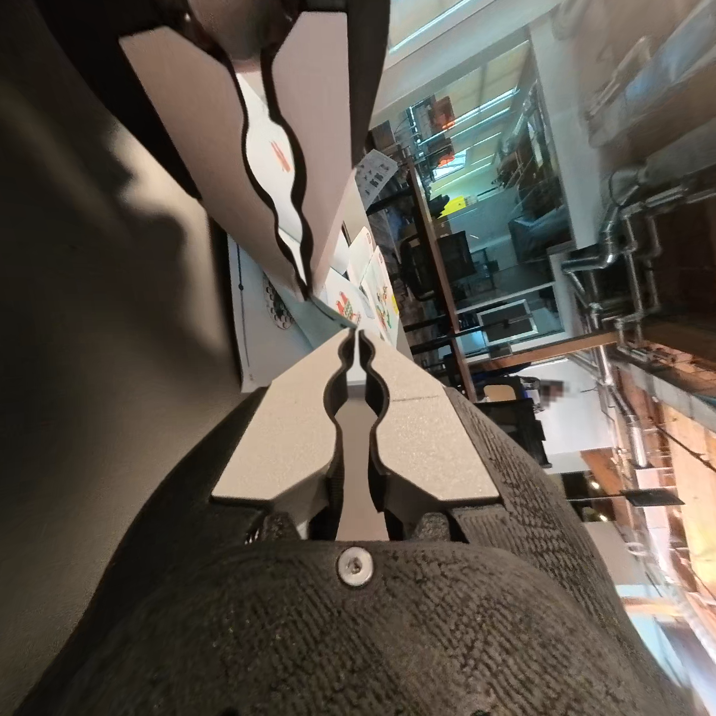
From the lens, point 432,487 is about 66 mm away.
In the real scene, point 64,504 and point 6,691 are separated by 36 mm, point to point.
The z-distance from the camera to point 6,691 is 65 mm.
In camera coordinates, point 658,409 has a depth of 4595 mm.
